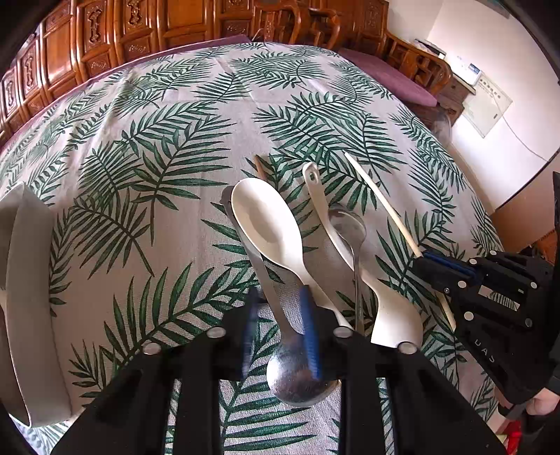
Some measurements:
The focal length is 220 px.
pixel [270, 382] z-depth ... 102 millimetres
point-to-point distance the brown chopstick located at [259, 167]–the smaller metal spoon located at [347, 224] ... 85 millimetres
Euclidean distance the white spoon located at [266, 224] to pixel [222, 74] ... 280 millimetres
